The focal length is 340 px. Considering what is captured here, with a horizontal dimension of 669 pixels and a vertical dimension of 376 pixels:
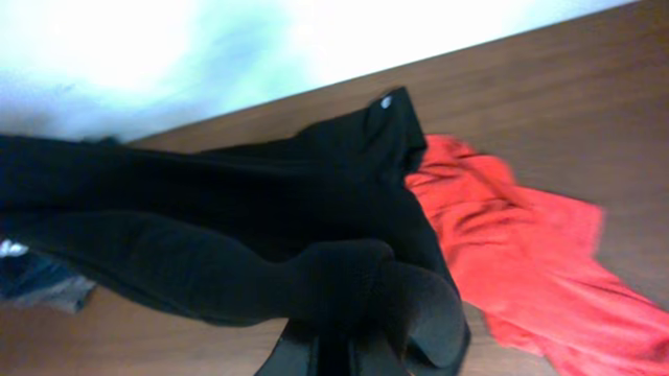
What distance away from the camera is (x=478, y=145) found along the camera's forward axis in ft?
1.569

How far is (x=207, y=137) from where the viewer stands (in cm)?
64.4

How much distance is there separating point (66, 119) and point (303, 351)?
0.753m

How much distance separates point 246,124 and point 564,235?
52.0 cm

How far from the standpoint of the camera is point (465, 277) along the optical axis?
0.433 meters

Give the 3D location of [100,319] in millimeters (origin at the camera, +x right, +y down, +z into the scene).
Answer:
(-410, 235, 596)

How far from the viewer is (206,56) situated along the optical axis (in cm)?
50.4

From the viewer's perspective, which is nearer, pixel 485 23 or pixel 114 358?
pixel 485 23

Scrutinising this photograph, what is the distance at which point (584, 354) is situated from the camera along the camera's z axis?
1.220 ft

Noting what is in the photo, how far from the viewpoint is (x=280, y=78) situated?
22.34 inches

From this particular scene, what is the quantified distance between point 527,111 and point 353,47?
266mm

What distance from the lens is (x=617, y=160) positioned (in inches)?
16.46

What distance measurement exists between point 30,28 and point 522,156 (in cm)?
65.8

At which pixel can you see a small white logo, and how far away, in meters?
[387, 100], 0.531 meters

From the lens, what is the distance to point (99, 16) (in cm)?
41.8

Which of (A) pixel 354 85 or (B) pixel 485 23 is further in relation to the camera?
(A) pixel 354 85

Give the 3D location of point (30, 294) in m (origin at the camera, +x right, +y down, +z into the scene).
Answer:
(-0.551, 0.196, 0.615)

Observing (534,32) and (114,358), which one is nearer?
(534,32)
